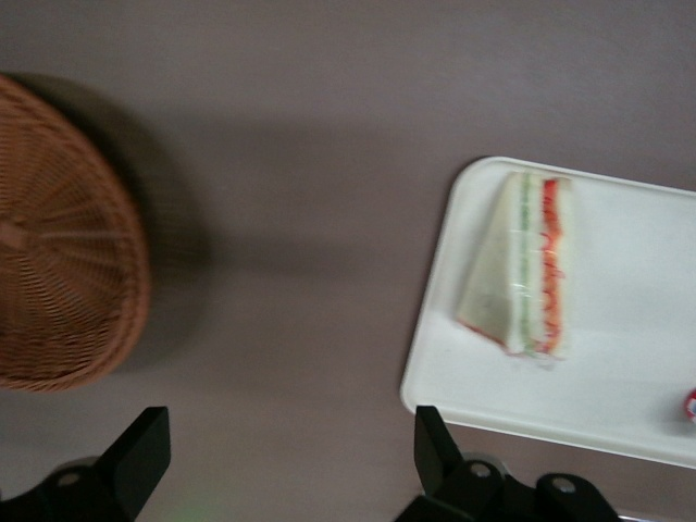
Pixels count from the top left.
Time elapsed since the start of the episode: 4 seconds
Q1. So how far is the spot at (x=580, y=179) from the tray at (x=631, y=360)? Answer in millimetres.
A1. Approximately 184 mm

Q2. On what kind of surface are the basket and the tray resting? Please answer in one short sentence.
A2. They are resting on a plain, greyish surface.

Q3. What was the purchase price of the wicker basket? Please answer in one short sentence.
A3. The price of the wicker basket cannot be determined from the photo.

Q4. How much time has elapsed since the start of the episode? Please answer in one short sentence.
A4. Four seconds have elapsed since the start of the episode.

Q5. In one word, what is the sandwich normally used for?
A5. Eating

